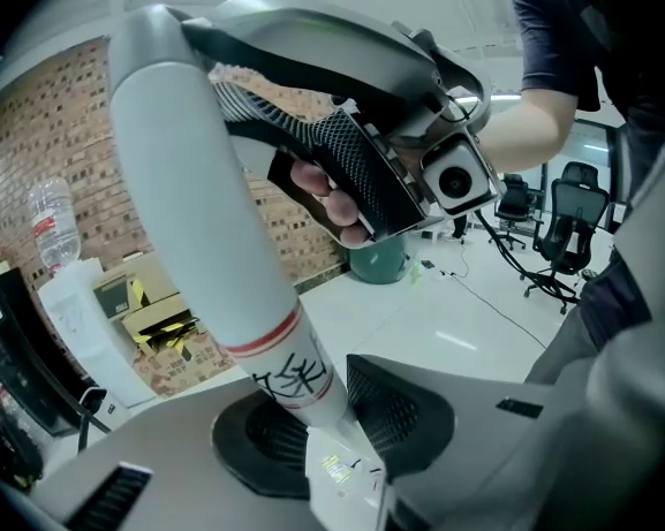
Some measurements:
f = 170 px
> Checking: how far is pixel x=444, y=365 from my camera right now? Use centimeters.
Around 74.8 centimeters
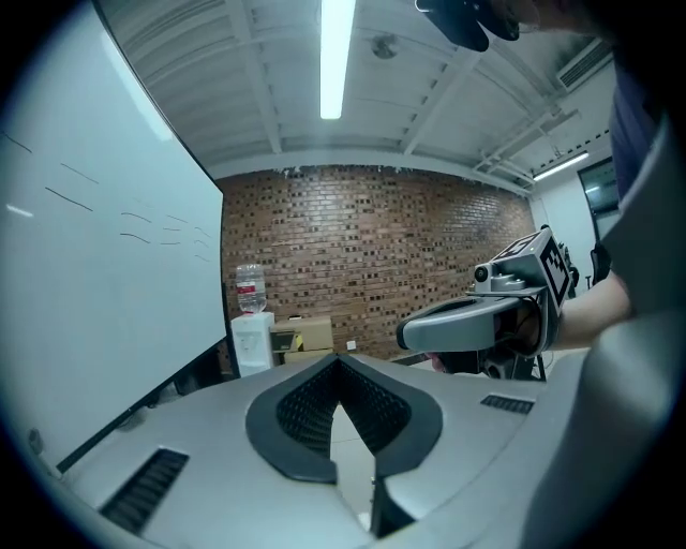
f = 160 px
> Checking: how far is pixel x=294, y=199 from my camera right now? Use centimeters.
Around 164.8 centimeters
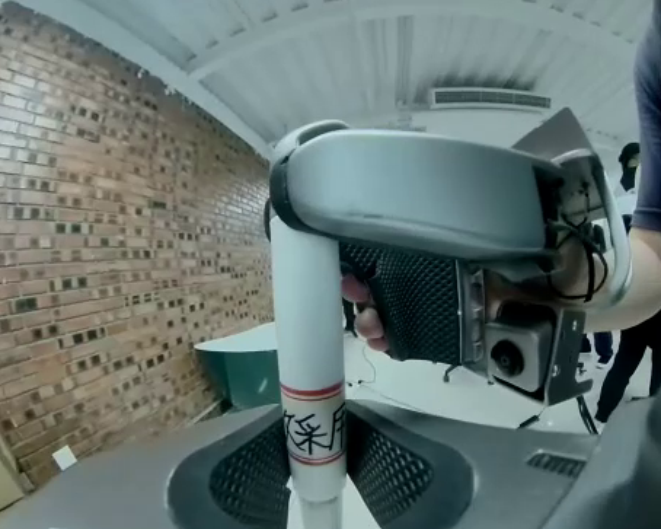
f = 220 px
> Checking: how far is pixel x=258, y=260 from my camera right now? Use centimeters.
Around 216.7 centimeters
